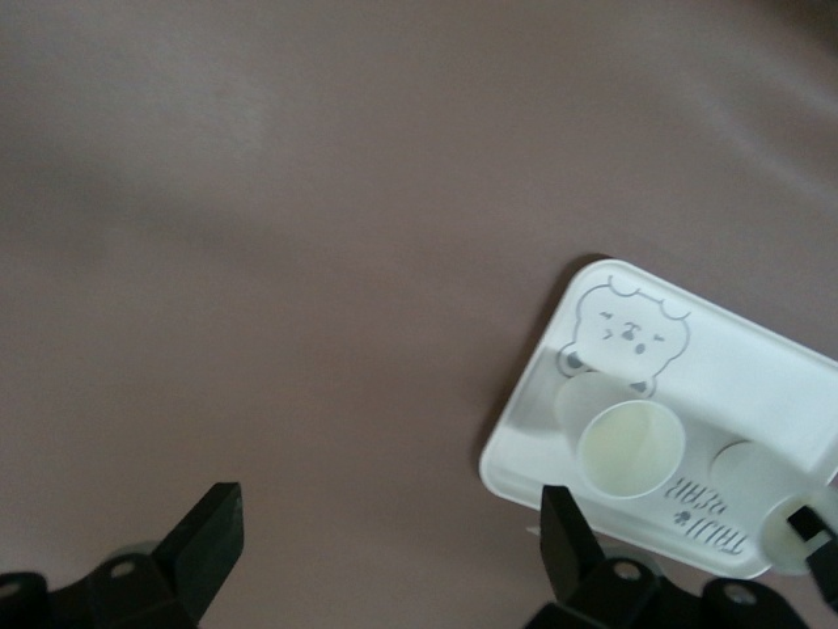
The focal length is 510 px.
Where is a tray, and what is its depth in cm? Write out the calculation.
Location: (737, 380)
Edge pixels: (623, 538), (730, 312)
Apparent size = √((730 − 623)² + (538 − 312)²) = 250 px
Real size ≈ 22.3 cm
Depth = focal length × real size / apparent size = 510 × 22.3 / 250 = 45.5 cm
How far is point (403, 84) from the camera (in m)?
0.361
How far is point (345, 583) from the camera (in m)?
0.462
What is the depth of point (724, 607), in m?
0.093
